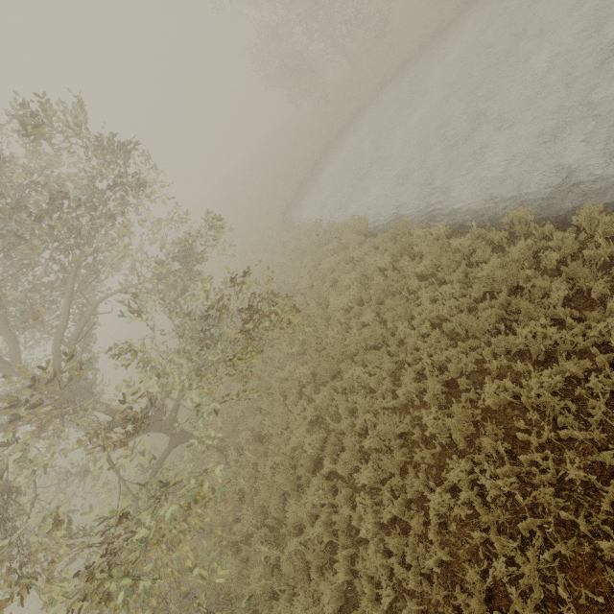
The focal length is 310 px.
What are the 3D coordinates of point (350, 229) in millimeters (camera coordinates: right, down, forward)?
(1762, -3117, 12391)

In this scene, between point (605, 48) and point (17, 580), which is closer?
point (17, 580)

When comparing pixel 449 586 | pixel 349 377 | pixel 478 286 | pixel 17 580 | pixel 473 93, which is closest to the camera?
pixel 17 580

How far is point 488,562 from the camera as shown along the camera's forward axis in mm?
4750

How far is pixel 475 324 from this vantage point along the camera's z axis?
6.49 meters

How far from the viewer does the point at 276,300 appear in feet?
24.4

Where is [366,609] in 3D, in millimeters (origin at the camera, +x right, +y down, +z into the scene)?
(999, 5041, 5113)

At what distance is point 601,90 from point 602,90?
0.17 feet

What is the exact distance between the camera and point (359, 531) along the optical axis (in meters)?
6.26

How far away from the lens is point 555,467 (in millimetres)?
4816

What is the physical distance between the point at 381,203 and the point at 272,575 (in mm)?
12766

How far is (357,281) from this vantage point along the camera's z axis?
418 inches

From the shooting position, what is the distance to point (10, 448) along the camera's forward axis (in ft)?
15.8

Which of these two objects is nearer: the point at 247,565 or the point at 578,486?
the point at 578,486

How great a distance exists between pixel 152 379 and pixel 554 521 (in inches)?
269

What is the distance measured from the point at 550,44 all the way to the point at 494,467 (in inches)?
594

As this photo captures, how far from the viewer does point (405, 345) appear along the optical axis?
7953 millimetres

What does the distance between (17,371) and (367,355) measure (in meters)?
8.28

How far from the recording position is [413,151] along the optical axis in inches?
546

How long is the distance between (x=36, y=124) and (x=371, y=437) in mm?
8900

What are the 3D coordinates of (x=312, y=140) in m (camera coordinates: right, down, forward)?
(0.41, -12.92, 23.83)

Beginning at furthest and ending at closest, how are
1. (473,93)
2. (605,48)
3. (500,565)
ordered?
(473,93) > (605,48) > (500,565)

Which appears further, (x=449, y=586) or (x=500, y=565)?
(x=449, y=586)
